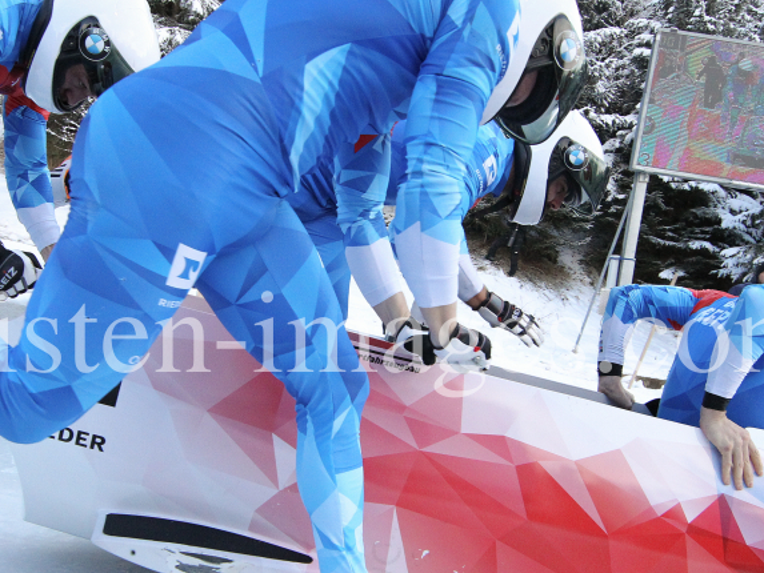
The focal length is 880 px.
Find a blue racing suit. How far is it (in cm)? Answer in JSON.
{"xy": [230, 205], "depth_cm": 144.9}
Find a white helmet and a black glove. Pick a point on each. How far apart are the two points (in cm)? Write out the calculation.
White helmet: at (542, 56), depth ≈ 163.3 cm
Black glove: at (454, 351), depth ≈ 167.6 cm
Offset in the image plane ≈ 56.8 cm
Depth offset = 167.6 − 163.3 = 4.3 cm
Distance = √(offset in the image plane² + depth offset²) = √(56.8² + 4.3²) = 57.0 cm
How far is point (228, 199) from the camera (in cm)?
144.4
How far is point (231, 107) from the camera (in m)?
1.425
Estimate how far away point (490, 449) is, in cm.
191.7
